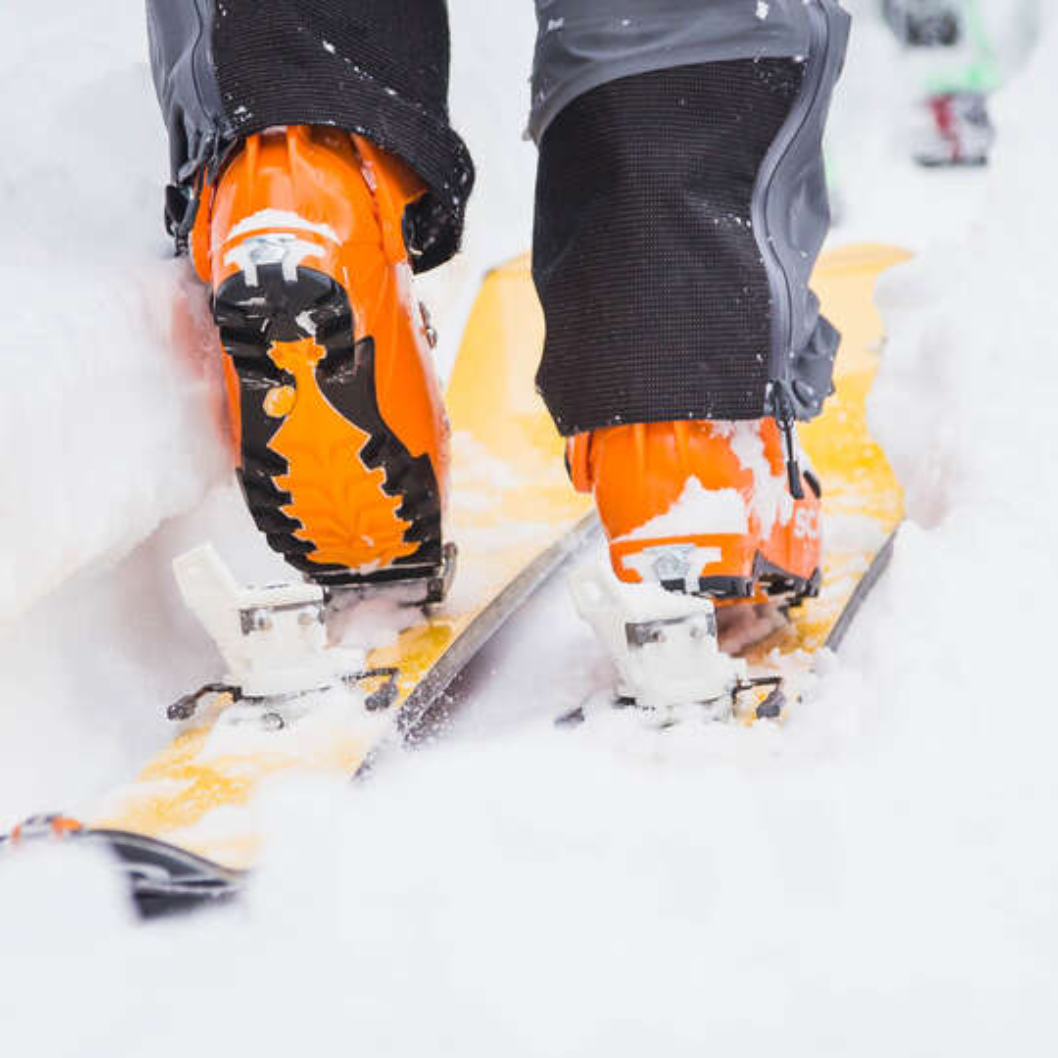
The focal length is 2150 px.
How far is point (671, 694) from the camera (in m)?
1.11
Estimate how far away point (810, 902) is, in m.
0.87
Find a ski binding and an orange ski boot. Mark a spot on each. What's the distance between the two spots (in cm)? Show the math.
Ski binding: at (269, 643), depth ≈ 114.5 cm
Orange ski boot: at (328, 357), depth ≈ 117.6 cm
Difference in the image plane ≈ 15.7 cm
Depth difference = 117.6 - 114.5 = 3.1 cm
Straight-line distance = sqrt(difference in the image plane^2 + depth difference^2) = sqrt(15.7^2 + 3.1^2) = 16.0 cm
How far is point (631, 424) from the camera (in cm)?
115.0
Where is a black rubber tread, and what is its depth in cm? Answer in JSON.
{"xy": [339, 390], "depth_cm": 118.4}
